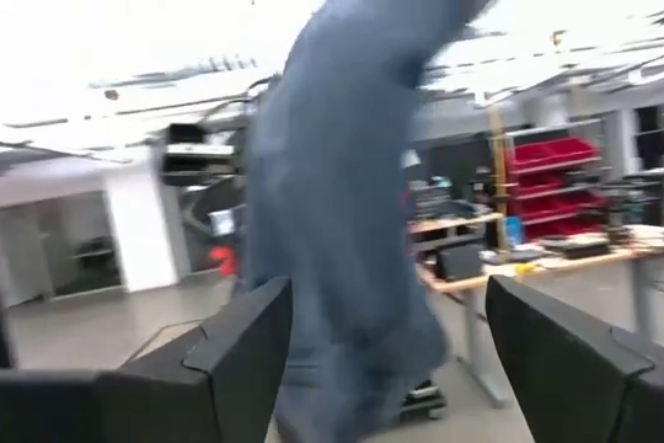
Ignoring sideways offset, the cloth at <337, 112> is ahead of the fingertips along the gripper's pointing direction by 1.2 inches.
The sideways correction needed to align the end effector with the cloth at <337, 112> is 0.6 inches left.
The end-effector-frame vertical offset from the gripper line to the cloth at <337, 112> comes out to 1.8 inches up.
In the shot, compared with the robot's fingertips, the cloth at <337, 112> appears higher.
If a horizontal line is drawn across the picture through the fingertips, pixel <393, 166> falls above it.
